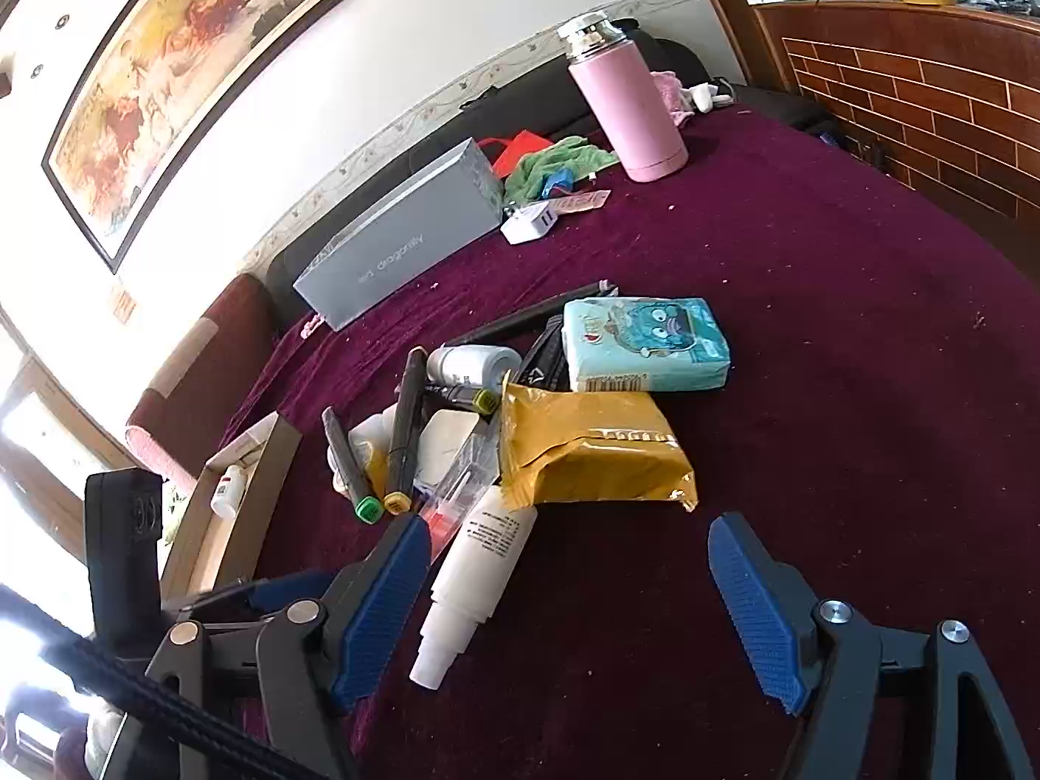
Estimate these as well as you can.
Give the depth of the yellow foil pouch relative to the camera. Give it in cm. 16.2
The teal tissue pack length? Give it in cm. 7.8
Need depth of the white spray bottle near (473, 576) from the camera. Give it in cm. 17.6
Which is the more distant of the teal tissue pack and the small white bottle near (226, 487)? small white bottle
